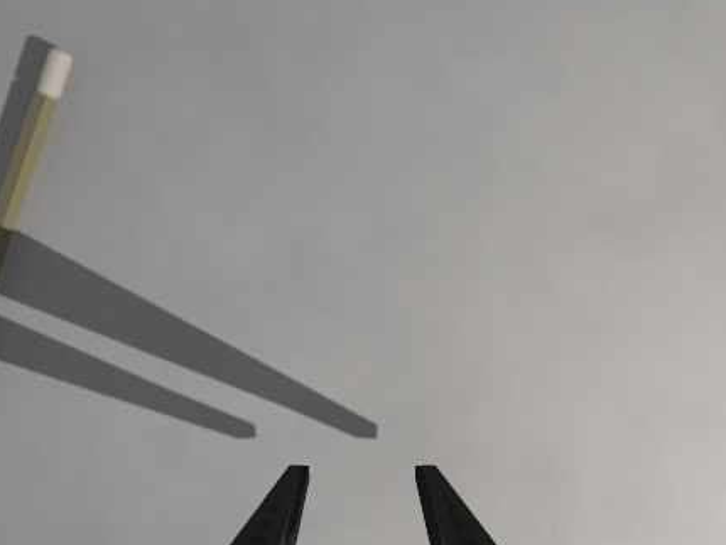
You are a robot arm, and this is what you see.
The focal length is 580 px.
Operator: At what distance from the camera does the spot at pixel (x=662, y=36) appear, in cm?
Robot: 17.2
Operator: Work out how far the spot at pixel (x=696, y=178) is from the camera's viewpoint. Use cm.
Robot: 17.6
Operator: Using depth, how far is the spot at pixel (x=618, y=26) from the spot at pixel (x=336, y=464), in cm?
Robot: 15.7
